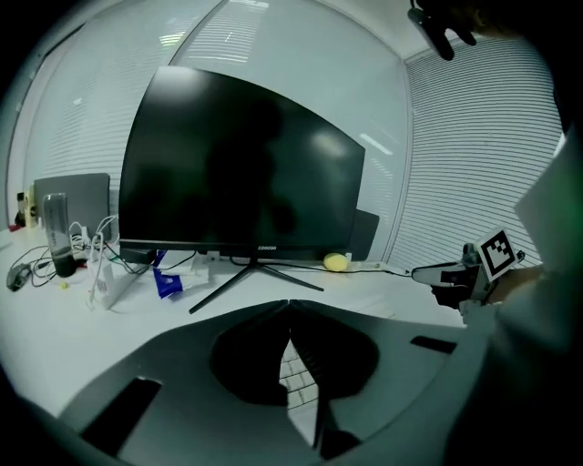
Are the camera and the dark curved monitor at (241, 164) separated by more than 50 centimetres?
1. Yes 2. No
2
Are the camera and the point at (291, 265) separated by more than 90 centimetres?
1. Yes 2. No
2
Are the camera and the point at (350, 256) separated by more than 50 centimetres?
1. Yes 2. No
1
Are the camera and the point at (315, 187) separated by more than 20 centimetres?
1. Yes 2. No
1
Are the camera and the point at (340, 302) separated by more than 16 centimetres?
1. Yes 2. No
1
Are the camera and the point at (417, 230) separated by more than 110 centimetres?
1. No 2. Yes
1
